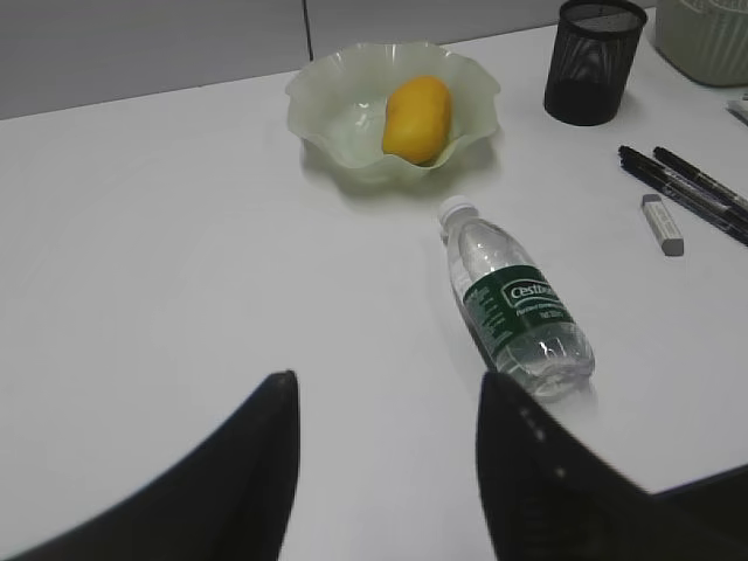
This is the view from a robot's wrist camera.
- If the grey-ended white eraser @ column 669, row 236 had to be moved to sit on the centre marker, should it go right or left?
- Left.
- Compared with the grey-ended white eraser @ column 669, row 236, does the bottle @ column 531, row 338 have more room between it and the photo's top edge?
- Yes.
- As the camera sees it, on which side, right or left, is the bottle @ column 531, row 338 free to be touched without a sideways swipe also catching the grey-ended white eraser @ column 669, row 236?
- Left.
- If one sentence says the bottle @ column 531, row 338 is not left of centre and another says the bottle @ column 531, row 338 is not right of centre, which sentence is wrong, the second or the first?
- The second.
